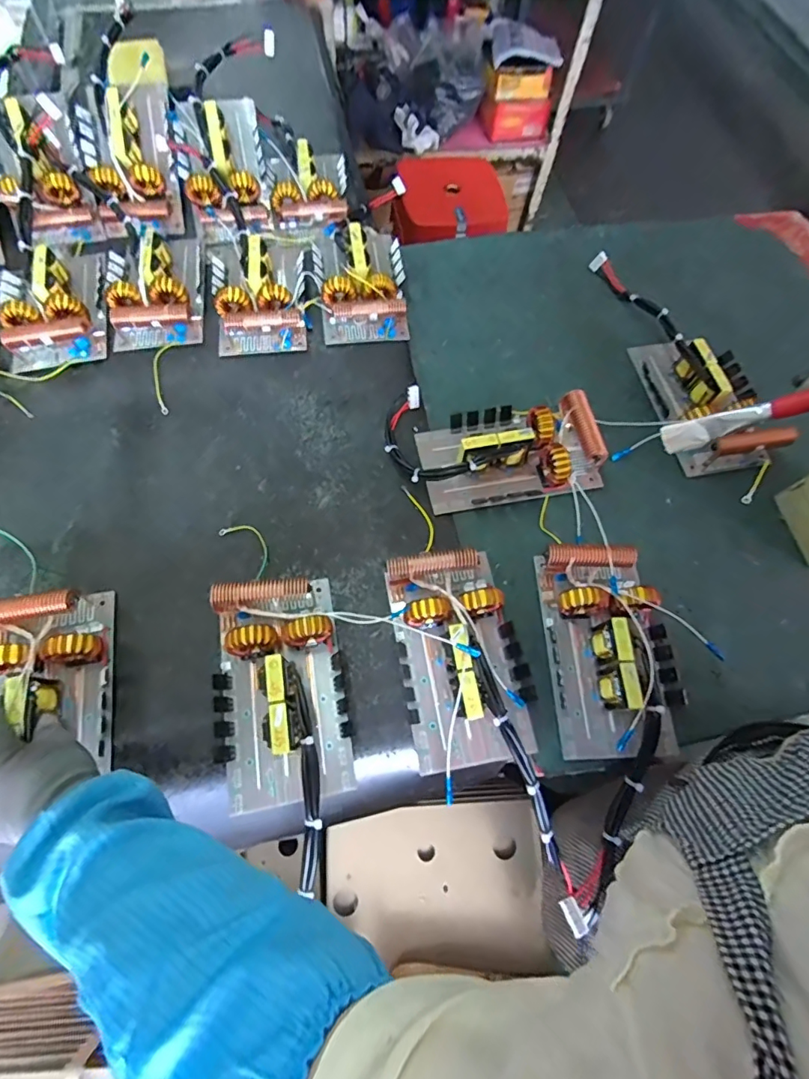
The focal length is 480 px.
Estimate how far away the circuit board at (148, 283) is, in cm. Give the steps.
Edges: (150, 229), (150, 350)
Real span ~ 18.5 cm
Span in pixels = 350 - 229 = 121 px
Distance = focal length * real span / span in pixels = 480 * 18.5 / 121 = 73.4 cm
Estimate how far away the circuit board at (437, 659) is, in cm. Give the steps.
Edges: (447, 550), (483, 764)
Real span ~ 22.9 cm
Span in pixels = sqrt((483 - 447)**2 + (764 - 550)**2) = 217 px
Distance = focal length * real span / span in pixels = 480 * 22.9 / 217 = 50.7 cm
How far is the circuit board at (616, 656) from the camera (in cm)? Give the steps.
Edges: (598, 544), (630, 758)
Real span ~ 23.6 cm
Span in pixels = sqrt((630 - 598)**2 + (758 - 544)**2) = 216 px
Distance = focal length * real span / span in pixels = 480 * 23.6 / 216 = 52.4 cm
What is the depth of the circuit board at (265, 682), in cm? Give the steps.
Edges: (271, 579), (290, 805)
Real span ~ 23.2 cm
Span in pixels = sqrt((290 - 271)**2 + (805 - 579)**2) = 227 px
Distance = focal length * real span / span in pixels = 480 * 23.2 / 227 = 49.1 cm
